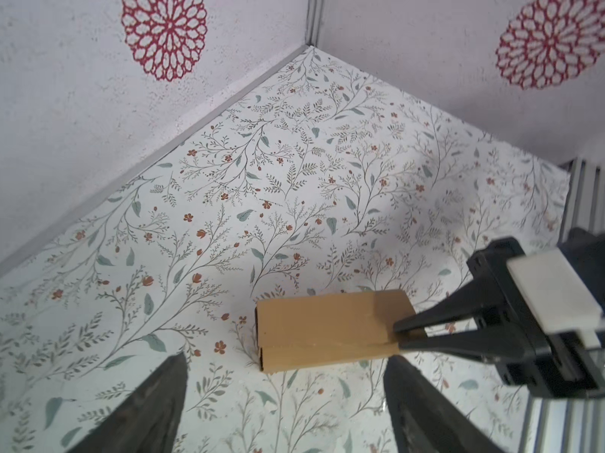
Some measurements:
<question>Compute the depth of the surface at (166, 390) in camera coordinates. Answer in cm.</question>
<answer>7.8 centimetres</answer>
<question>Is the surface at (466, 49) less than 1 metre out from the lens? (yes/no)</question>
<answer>yes</answer>
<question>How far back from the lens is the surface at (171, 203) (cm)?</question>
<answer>43.8 centimetres</answer>
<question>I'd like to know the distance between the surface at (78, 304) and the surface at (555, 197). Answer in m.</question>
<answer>0.896 metres</answer>
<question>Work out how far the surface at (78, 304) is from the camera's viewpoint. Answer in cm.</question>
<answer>34.7 centimetres</answer>
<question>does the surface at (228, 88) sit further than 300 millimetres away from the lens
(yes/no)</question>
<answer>yes</answer>
